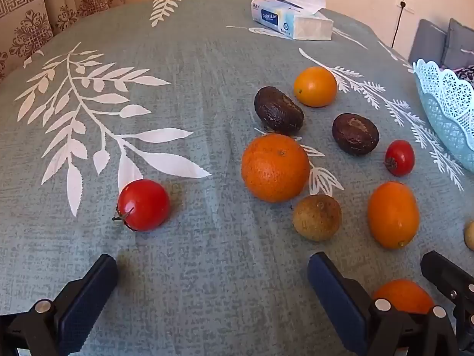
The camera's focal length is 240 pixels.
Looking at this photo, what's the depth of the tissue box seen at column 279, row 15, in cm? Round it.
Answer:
The depth is 29 cm.
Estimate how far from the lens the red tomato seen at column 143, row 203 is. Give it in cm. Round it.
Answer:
11 cm or so.
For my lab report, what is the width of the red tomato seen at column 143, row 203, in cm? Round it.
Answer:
Just about 3 cm.
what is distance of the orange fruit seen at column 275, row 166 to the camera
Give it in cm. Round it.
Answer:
The depth is 12 cm.
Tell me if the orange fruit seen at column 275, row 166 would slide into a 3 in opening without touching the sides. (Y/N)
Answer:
Y
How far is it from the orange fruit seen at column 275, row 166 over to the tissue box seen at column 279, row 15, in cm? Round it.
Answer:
32 cm or so.
